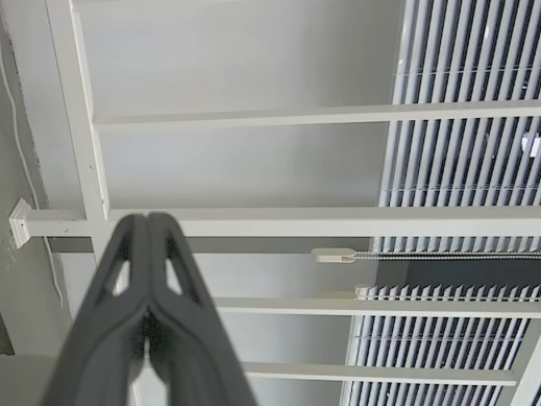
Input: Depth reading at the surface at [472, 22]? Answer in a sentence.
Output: The distance from the camera to the surface at [472, 22] is 81.6 centimetres.
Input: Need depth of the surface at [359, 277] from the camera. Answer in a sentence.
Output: The distance between the lens and the surface at [359, 277] is 114.0 centimetres.
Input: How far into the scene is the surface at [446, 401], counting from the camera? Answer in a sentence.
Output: Measured from the camera, the surface at [446, 401] is 123.4 centimetres away.
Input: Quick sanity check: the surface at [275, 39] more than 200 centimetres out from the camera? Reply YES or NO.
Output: NO
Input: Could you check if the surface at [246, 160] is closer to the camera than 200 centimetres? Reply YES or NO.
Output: YES
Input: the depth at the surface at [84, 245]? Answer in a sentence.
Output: In camera coordinates, the surface at [84, 245] has a depth of 112.2 centimetres.
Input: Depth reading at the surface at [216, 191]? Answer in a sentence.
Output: Measured from the camera, the surface at [216, 191] is 114.8 centimetres away.
